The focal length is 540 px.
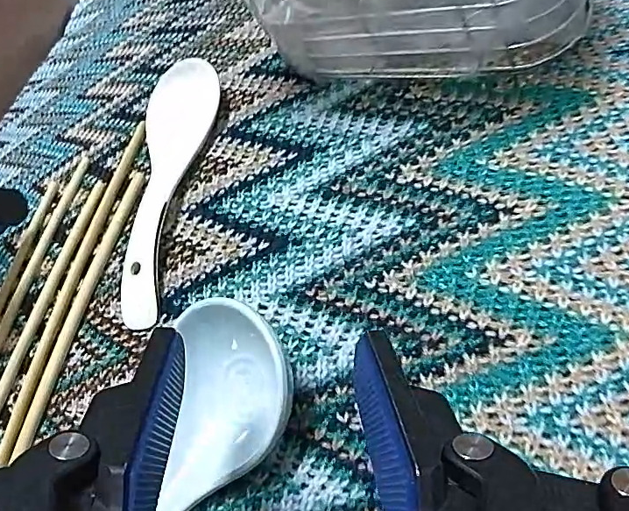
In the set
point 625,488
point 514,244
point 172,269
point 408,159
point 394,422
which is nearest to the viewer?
point 625,488

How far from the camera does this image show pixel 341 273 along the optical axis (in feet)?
0.56

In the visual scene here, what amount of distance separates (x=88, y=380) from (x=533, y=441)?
0.509 feet

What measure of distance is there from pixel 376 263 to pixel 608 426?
0.09m

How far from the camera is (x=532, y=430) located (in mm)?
120

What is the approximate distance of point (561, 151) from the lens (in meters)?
0.16

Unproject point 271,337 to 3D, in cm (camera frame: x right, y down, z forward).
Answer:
(-1.1, 2.1, 13.6)

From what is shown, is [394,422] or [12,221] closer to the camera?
[394,422]

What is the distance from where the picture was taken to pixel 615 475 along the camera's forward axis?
0.241 ft

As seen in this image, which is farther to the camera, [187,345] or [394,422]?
[187,345]

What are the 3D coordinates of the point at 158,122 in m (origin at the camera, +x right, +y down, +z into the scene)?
(-0.075, -0.063, 0.246)

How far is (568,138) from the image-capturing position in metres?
0.16

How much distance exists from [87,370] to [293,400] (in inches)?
3.59

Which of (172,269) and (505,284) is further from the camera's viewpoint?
(172,269)

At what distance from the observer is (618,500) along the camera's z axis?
0.07 m

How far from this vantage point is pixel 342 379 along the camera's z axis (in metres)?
0.15

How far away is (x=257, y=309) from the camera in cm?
17.6

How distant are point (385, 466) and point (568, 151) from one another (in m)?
0.12

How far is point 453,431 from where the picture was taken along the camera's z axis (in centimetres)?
8.9

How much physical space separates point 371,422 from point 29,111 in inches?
15.03

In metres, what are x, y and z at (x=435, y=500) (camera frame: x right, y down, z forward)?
(0.019, 0.037, 0.075)

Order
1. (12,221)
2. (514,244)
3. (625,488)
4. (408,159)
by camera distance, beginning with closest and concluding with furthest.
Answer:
(625,488) < (514,244) < (408,159) < (12,221)

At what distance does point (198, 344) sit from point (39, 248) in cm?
14.2
